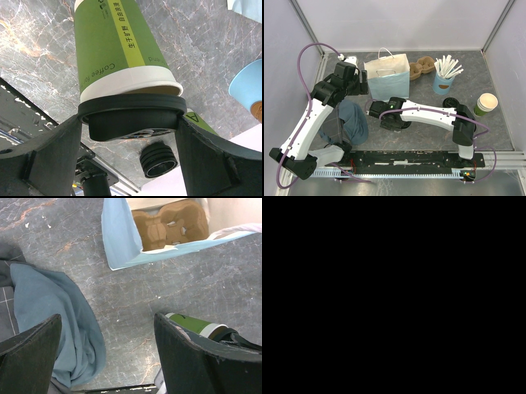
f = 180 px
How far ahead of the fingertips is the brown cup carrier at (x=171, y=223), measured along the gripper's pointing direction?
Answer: approx. 303 mm
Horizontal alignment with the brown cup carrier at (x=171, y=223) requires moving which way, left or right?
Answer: right
